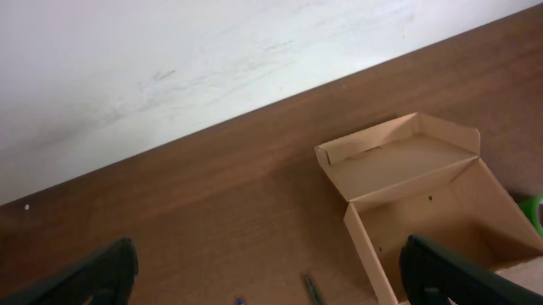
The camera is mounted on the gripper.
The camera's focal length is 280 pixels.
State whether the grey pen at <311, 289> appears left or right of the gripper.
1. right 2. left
1
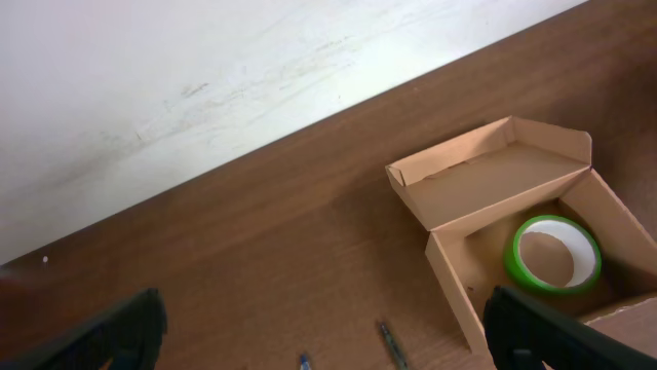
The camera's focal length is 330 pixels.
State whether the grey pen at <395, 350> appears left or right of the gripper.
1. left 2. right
2
